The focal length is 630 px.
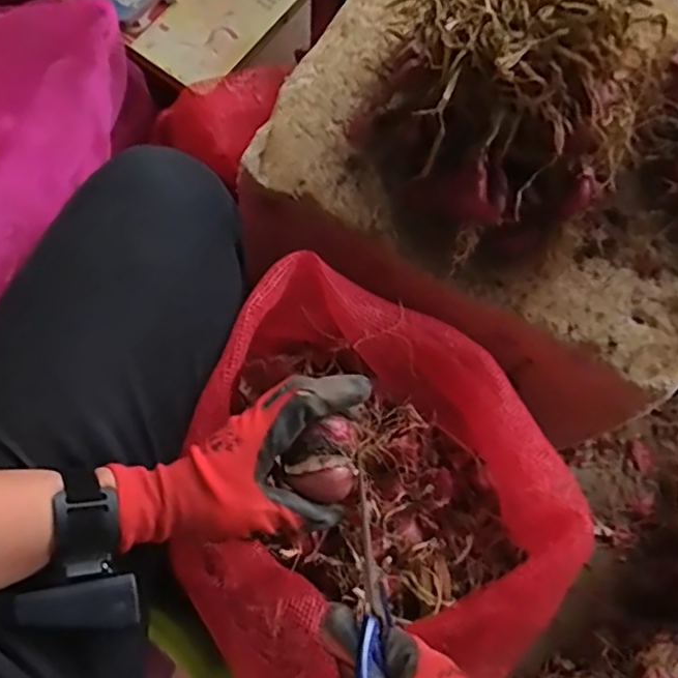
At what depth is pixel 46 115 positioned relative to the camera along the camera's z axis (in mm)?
479

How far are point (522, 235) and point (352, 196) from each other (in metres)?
0.153

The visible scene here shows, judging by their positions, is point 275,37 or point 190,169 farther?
point 275,37

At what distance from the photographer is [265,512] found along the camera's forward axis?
380 millimetres

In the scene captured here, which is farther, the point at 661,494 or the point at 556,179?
the point at 661,494

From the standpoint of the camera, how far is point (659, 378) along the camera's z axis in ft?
1.844

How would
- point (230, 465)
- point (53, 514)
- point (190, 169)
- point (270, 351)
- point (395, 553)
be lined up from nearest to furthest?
1. point (53, 514)
2. point (230, 465)
3. point (190, 169)
4. point (395, 553)
5. point (270, 351)

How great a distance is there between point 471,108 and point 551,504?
1.007ft

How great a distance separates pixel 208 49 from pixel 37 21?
0.966 feet

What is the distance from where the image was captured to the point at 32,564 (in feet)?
1.122

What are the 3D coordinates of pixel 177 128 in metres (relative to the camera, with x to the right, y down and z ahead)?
(-0.185, -0.235, 0.723)

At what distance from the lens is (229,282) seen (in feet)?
1.551

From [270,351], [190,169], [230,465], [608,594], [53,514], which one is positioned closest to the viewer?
[53,514]

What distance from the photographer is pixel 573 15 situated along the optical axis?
45.7 centimetres

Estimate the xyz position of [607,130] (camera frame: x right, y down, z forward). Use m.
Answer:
(0.198, -0.153, 0.506)

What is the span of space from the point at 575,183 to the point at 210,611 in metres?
0.460

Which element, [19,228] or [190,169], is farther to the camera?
[19,228]

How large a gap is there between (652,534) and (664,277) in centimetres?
38.7

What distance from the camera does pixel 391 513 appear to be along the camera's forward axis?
1.714 ft

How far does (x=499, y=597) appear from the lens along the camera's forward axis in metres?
0.442

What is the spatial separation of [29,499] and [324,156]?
0.408m

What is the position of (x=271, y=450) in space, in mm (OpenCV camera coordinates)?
(-43, 71, 387)

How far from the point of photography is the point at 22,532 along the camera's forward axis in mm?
324
